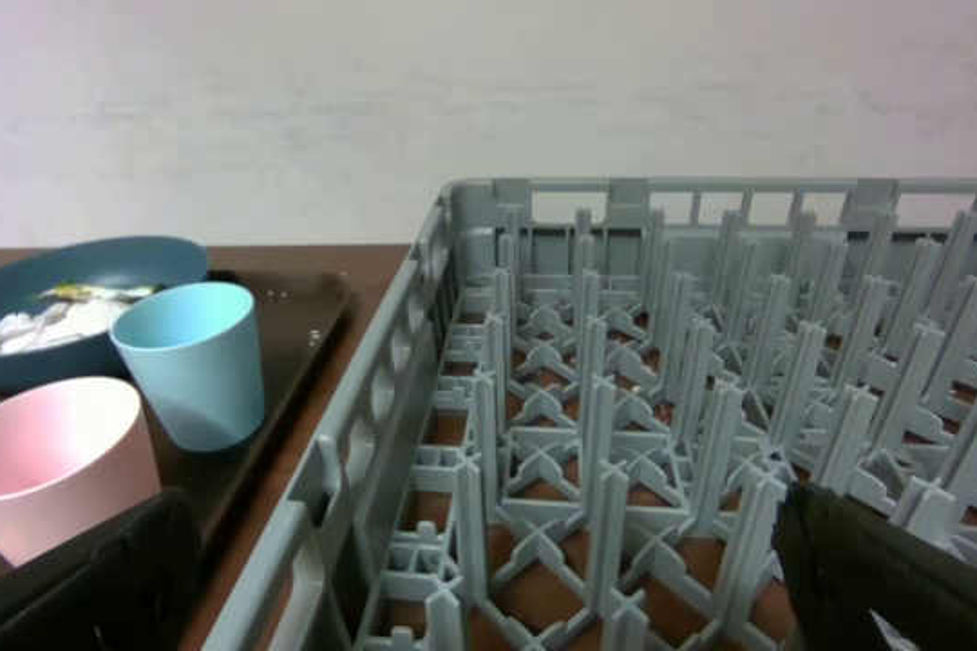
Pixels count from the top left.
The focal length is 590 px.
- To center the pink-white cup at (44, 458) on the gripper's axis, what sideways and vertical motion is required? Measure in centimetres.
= 20.5 to the left, then 10.2 down
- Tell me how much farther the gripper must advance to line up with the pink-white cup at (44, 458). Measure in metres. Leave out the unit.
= 0.151
